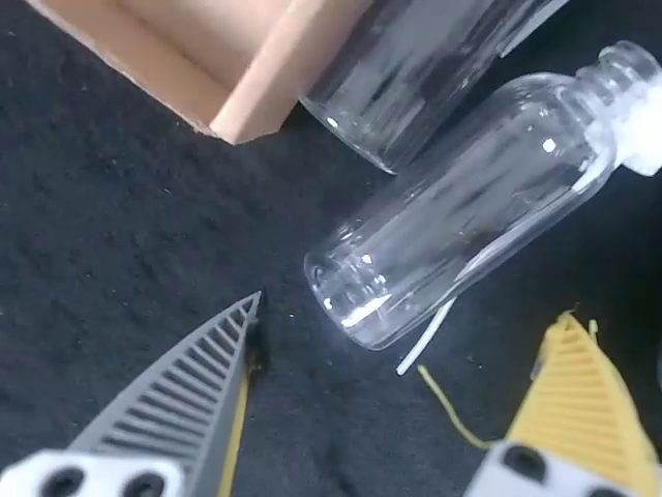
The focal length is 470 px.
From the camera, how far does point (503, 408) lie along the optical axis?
0.615 ft

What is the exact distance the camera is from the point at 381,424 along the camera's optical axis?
0.200 m

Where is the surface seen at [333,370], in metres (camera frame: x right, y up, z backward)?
(0.006, -0.054, -0.198)

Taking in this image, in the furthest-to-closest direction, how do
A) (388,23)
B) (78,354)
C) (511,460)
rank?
(78,354) → (388,23) → (511,460)

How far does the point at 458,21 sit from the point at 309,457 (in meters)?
0.181

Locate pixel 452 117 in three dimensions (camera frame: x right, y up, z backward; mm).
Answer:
(47, 44, -165)

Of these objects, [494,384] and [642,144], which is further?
[494,384]

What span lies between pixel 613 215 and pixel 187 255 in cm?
16.2

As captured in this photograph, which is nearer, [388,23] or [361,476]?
[388,23]

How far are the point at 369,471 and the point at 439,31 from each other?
0.176 meters

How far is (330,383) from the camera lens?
20.0 cm

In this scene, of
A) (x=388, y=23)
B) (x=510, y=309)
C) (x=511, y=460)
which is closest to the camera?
(x=511, y=460)

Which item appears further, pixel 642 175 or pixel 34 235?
pixel 34 235

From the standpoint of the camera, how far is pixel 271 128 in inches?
6.49

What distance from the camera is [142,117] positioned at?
0.621ft

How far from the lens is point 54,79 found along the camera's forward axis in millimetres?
193

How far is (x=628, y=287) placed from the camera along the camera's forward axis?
0.168m

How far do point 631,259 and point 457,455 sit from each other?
0.334 feet

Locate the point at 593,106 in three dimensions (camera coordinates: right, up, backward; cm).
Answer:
(7.8, 3.9, -13.4)

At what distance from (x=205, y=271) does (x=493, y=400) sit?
12.8 centimetres

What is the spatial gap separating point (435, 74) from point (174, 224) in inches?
4.67

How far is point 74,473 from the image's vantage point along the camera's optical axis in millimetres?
71

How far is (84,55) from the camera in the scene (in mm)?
189
